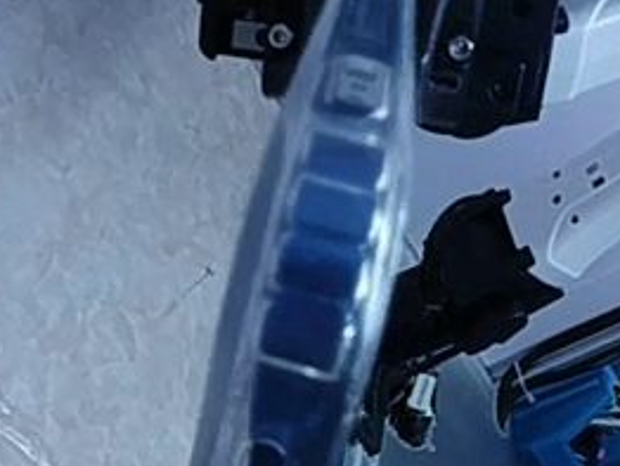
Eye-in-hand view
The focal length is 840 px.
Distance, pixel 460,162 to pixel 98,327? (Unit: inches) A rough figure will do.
19 inches
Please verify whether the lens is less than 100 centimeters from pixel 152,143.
yep
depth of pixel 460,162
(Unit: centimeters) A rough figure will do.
77 centimeters
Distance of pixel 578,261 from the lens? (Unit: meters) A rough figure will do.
0.51 meters
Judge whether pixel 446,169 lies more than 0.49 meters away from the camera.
yep
